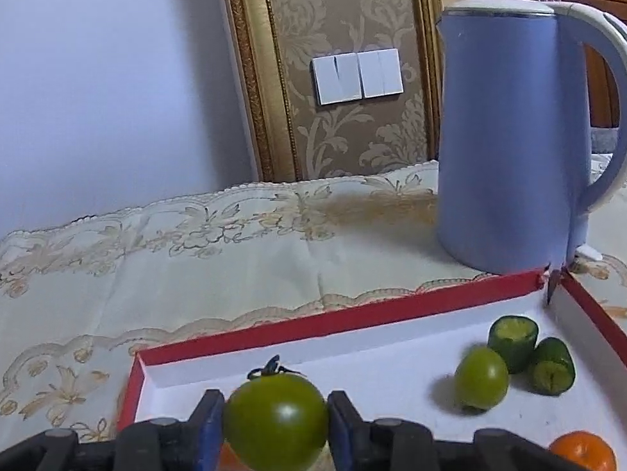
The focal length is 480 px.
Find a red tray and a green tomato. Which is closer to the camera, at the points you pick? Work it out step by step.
Red tray: at (330, 316), depth ≈ 32.6 cm
Green tomato: at (276, 427), depth ≈ 13.3 cm
Depths: 13.3 < 32.6
Answer: green tomato
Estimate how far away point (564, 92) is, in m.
0.303
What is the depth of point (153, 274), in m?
0.485
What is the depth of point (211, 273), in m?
0.471
